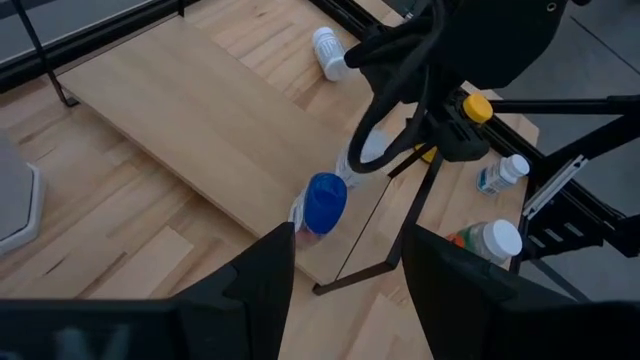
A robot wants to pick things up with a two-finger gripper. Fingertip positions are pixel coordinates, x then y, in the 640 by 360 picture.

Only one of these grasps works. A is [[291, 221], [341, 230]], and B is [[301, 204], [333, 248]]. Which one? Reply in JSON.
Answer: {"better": "A", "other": "finger_hits_object"}

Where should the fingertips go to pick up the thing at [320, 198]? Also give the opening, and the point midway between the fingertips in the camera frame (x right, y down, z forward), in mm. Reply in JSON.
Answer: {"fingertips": [[291, 206], [344, 216]], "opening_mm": 61, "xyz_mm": [-4, 31, 350]}

